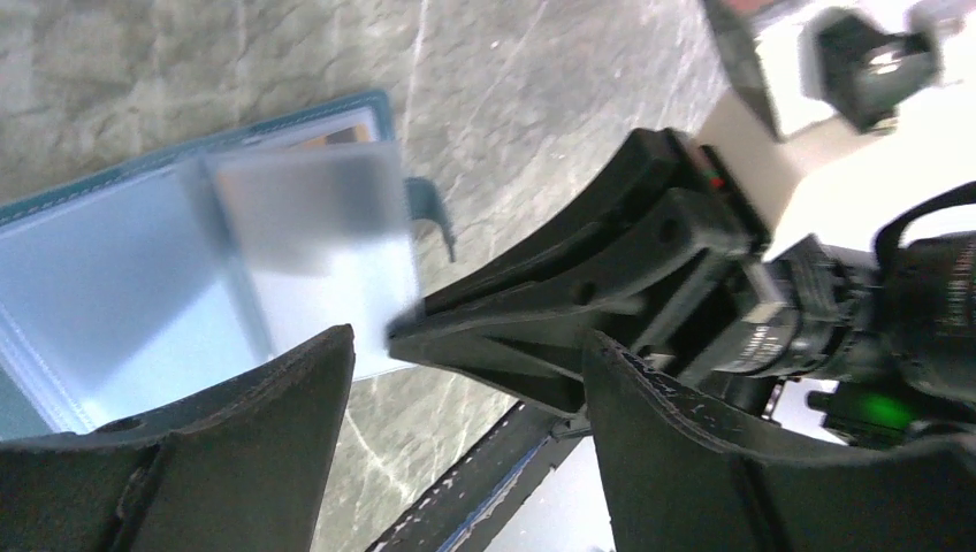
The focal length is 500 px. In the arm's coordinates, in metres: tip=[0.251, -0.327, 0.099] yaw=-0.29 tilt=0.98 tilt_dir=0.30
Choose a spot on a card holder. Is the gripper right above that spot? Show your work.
Card holder: at (184, 261)
Going straight down, the gripper lands at: (362, 291)
Offset right in the image ≈ -0.042 m
Offset up in the image ≈ 0.015 m
Image right, in the arm's axes = (cos(yaw), sin(yaw)) = (cos(-0.29), sin(-0.29)) = (0.958, -0.286)
Image up, in the arm's axes = (-sin(yaw), cos(yaw)) = (0.286, 0.958)
Move = offset right * image right + offset up * image up = -0.042 * (0.958, -0.286) + 0.015 * (0.286, 0.958) = (-0.036, 0.026) m
Target = tip + move = (0.251, -0.327) + (-0.036, 0.026) = (0.215, -0.301) m
Distance to move = sqrt((-0.036)^2 + 0.026^2) = 0.044 m
Lined up (within 0.02 m)? 0.044 >= 0.02, so no
